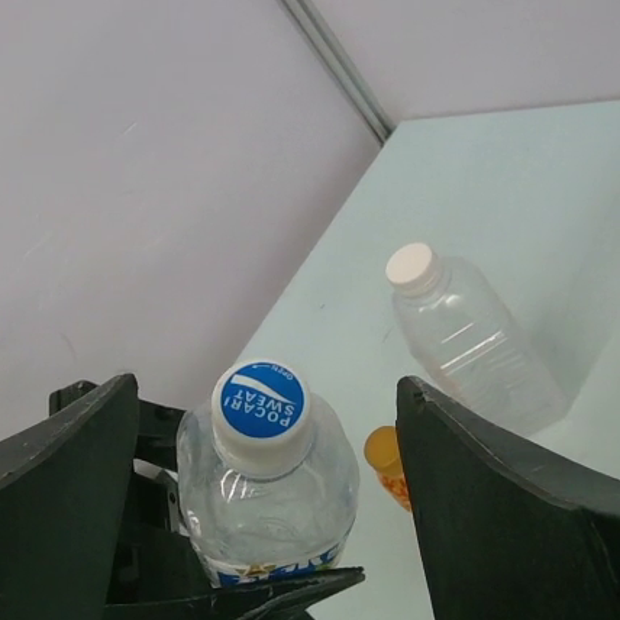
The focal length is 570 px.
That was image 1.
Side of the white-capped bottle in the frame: right.
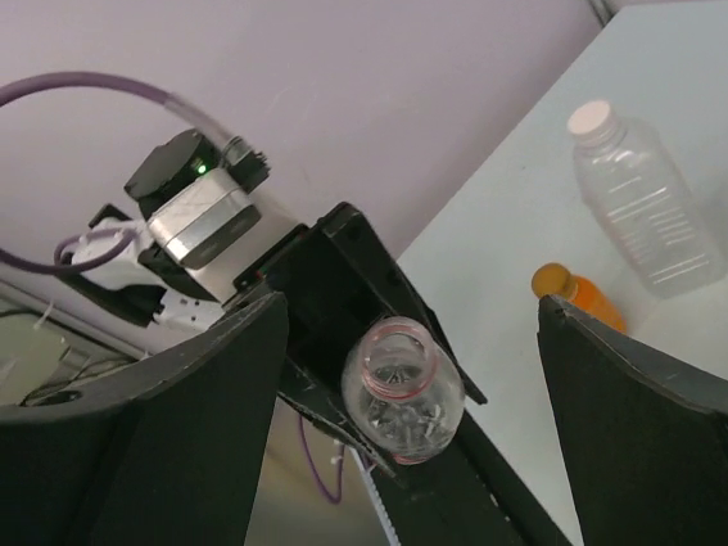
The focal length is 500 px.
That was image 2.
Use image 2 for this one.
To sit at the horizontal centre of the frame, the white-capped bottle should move left.
